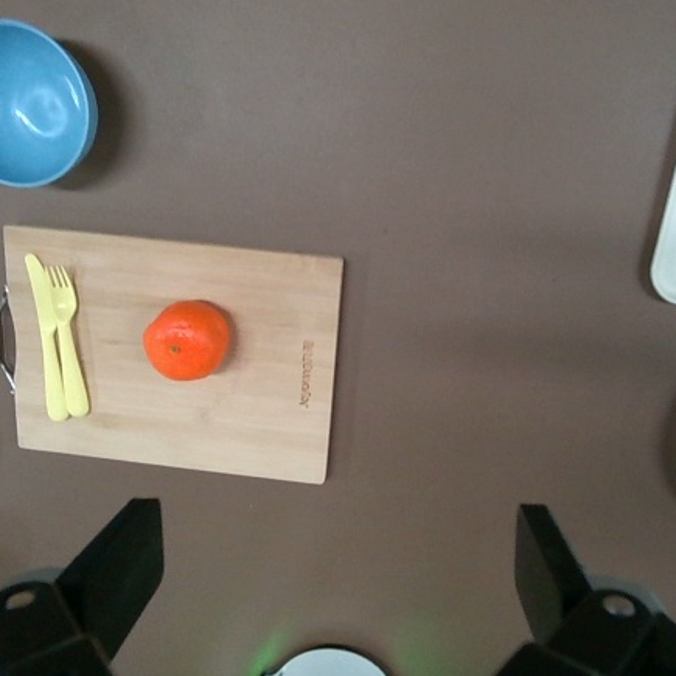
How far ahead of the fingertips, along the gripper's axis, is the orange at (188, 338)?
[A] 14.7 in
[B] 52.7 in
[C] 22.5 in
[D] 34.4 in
[A] 14.7 in

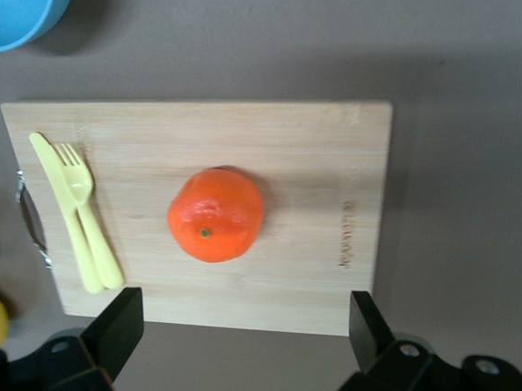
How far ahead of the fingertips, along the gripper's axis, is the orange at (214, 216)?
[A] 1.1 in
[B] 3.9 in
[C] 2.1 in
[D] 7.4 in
[B] 3.9 in

